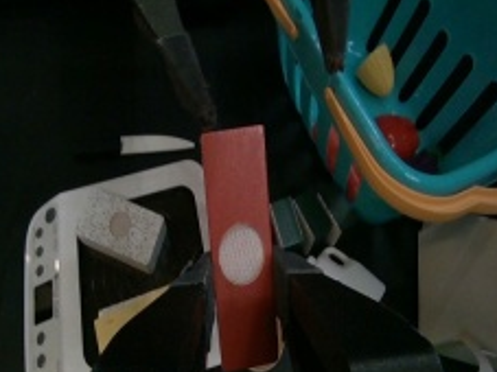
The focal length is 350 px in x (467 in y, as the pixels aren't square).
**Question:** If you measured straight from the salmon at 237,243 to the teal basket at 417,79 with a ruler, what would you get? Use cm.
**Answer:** approx. 33.5cm

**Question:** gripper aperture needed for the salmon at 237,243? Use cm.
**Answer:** approx. 2.3cm

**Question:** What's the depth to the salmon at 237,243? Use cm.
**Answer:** approx. 13.2cm

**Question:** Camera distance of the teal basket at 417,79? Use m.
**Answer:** approx. 0.369m

